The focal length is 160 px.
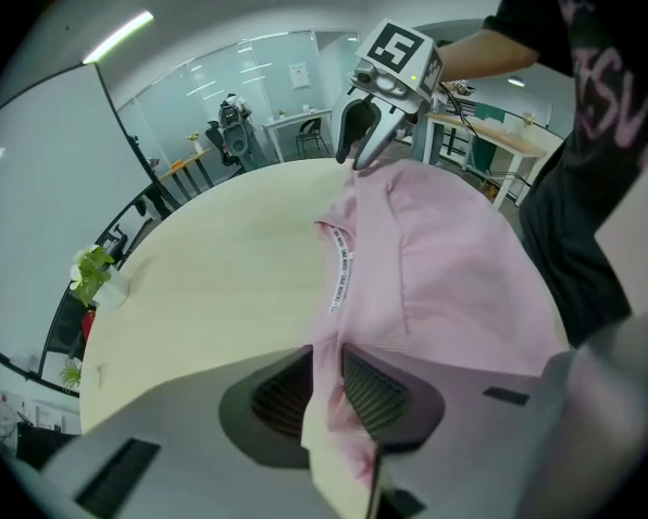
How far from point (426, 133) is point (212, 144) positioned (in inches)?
131.10

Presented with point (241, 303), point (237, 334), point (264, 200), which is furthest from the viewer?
point (264, 200)

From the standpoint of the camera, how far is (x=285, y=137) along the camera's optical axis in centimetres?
270.9

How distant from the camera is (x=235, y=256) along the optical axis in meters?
0.229

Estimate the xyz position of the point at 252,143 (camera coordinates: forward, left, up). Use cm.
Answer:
(238.9, 123.1, 203.4)

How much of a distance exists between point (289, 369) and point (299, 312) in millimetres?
76

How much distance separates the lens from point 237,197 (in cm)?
37.3

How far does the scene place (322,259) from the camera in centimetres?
19.3

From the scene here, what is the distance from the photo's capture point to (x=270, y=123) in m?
1.875

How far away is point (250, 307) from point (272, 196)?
25.2cm

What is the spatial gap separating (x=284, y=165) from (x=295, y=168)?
0.186 ft

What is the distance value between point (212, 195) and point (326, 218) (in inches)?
16.87

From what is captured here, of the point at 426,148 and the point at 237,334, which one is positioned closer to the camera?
the point at 237,334

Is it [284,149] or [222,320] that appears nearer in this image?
[222,320]

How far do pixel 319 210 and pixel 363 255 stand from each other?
0.425ft

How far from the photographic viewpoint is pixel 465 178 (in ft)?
5.366

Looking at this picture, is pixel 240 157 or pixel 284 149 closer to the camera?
pixel 240 157

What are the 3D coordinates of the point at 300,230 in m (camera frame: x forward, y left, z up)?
(0.234, 0.034, 0.043)

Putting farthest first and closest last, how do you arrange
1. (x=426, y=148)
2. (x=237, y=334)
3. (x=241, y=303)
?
(x=426, y=148) → (x=241, y=303) → (x=237, y=334)

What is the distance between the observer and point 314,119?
228.4 cm

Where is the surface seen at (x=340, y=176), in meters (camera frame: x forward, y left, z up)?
(0.334, -0.036, 0.180)

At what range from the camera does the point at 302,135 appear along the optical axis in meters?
2.460

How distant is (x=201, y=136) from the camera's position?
2.130 m
